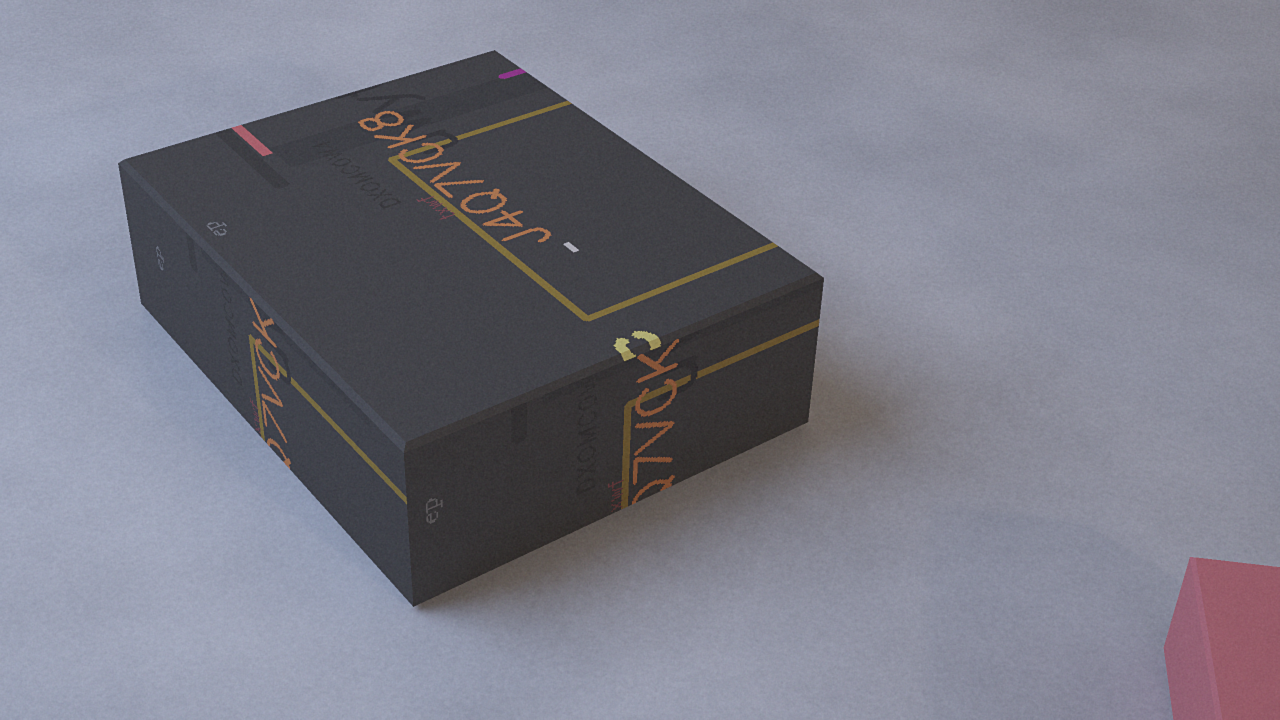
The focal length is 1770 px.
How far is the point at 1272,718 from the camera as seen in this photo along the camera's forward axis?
196 mm

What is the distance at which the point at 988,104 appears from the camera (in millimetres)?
346

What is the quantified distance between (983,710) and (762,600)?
0.03 metres

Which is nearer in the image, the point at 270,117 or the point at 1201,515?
the point at 1201,515

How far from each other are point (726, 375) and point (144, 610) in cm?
8.3

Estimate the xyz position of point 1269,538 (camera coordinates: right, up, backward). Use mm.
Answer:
(87, -25, -246)

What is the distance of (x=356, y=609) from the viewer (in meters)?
0.23

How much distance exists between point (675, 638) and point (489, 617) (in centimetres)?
2.4

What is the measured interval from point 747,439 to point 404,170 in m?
0.07

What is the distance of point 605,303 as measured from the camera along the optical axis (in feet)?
0.78

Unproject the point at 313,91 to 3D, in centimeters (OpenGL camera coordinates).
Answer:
(-6.3, 5.2, -34.2)

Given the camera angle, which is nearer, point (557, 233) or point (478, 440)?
point (478, 440)

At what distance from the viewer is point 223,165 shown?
0.27m

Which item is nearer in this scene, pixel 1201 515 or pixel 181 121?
pixel 1201 515

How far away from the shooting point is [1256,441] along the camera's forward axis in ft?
0.86

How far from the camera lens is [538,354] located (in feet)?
0.75

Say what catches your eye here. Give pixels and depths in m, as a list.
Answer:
- box (469, 312): 0.236 m

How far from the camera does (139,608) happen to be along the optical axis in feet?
0.75
